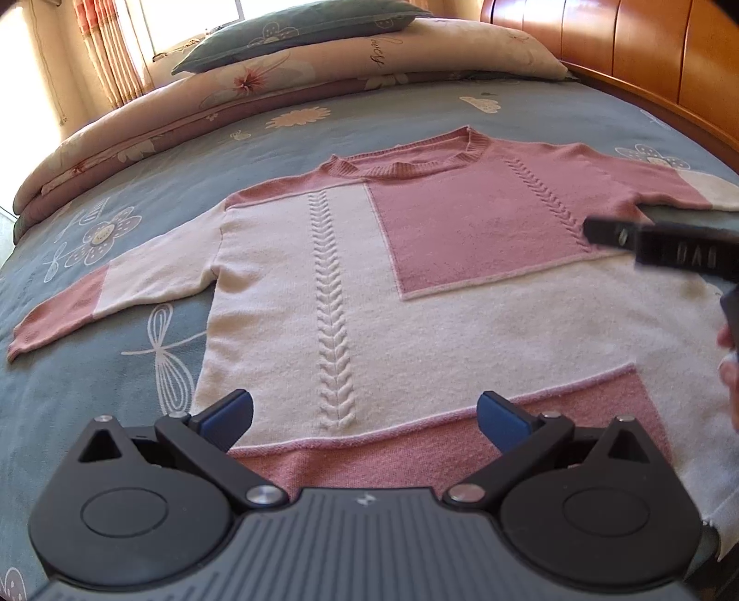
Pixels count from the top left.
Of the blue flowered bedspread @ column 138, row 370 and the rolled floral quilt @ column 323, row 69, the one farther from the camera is the rolled floral quilt.
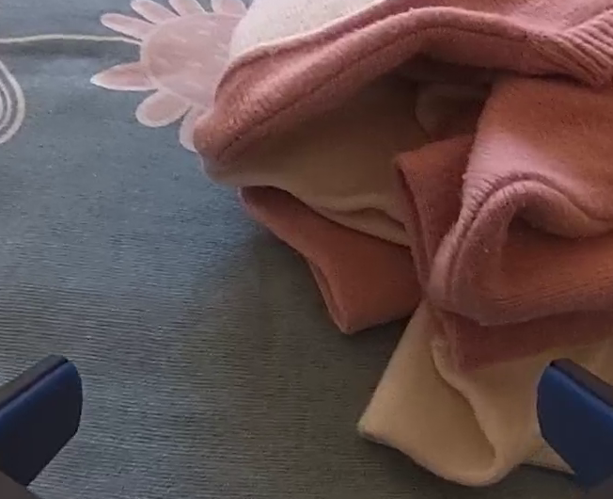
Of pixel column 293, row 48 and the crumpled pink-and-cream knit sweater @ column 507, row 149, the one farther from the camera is pixel column 293, row 48.
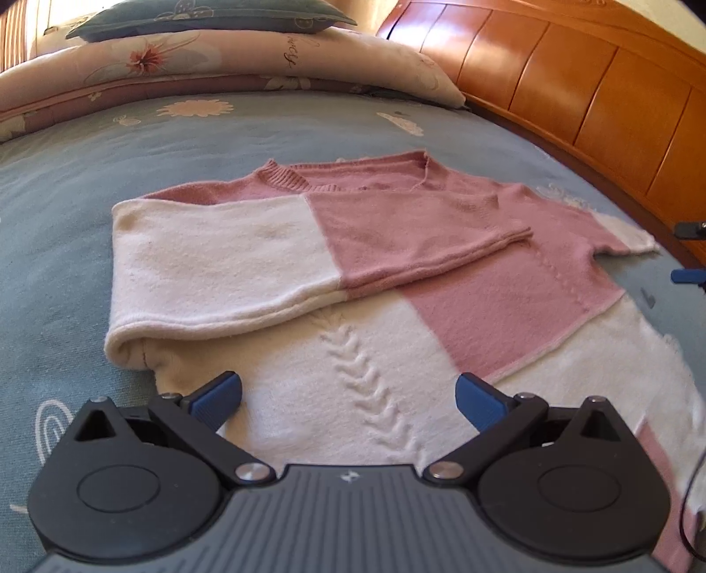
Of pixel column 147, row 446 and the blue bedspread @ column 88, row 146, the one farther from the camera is the blue bedspread @ column 88, row 146.
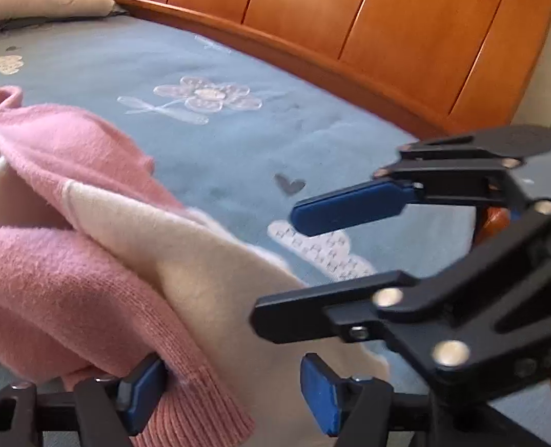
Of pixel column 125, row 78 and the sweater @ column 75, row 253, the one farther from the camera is pixel column 125, row 78.
